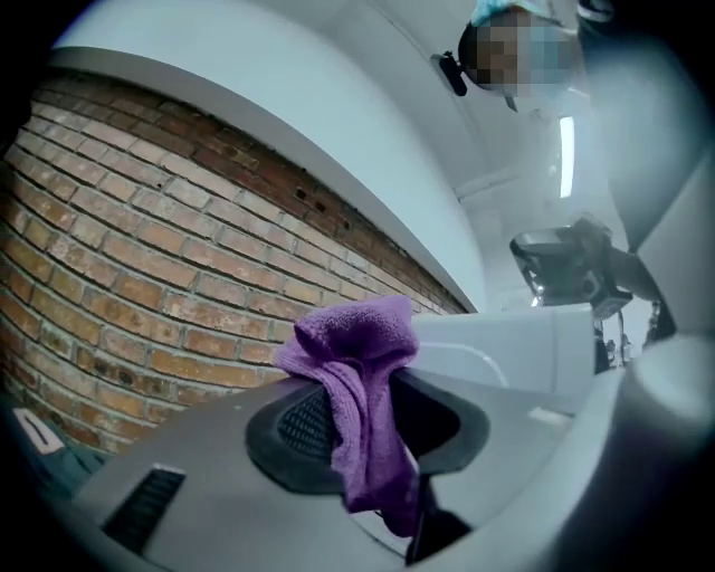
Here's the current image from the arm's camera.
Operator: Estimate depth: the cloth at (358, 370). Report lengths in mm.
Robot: 95
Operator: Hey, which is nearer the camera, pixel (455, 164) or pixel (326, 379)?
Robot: pixel (326, 379)
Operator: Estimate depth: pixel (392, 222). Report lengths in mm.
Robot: 633
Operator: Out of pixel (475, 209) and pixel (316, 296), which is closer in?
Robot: pixel (316, 296)
